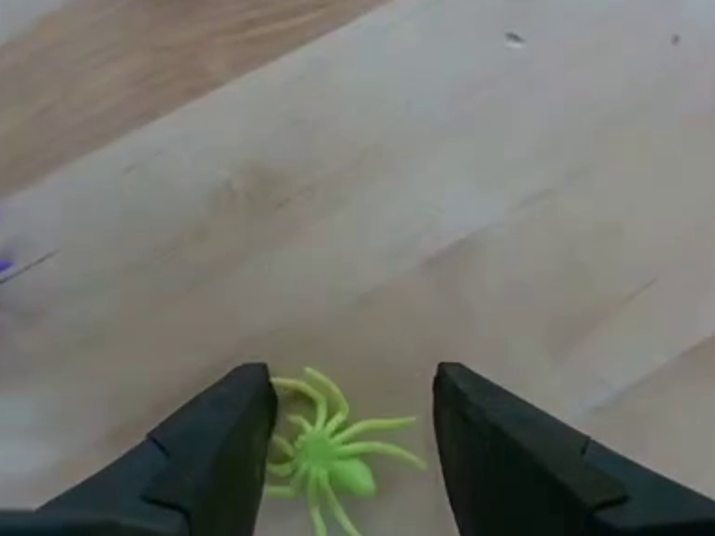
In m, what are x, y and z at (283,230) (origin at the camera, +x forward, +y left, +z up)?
(0.100, 0.013, 0.006)

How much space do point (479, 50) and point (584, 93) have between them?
0.071 feet

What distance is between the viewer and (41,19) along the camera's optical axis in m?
0.087

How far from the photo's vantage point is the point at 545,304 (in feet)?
0.375

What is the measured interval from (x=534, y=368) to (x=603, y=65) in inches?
2.22

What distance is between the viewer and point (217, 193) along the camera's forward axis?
3.80 inches

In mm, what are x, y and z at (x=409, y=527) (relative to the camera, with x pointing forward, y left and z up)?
(111, -9, -49)

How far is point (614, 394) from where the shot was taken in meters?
0.120

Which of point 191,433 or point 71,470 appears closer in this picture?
point 191,433

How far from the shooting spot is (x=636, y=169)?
0.117m

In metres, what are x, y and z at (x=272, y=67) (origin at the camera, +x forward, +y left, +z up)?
(0.097, 0.014, 0.032)

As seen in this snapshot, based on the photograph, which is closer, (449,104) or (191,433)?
(191,433)

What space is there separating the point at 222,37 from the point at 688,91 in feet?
0.283

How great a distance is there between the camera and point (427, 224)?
0.350 feet

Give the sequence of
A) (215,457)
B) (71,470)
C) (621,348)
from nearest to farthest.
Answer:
(215,457) < (71,470) < (621,348)

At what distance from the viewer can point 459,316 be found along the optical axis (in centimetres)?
11.0

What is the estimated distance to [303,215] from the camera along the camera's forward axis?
0.101m

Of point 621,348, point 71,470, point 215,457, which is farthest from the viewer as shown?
point 621,348

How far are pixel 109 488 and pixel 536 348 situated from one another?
0.081 m

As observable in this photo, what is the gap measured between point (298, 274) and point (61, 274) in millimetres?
38

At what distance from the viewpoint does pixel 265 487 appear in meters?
0.103

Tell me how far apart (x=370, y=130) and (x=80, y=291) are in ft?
0.179

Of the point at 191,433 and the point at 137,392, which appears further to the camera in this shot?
the point at 137,392
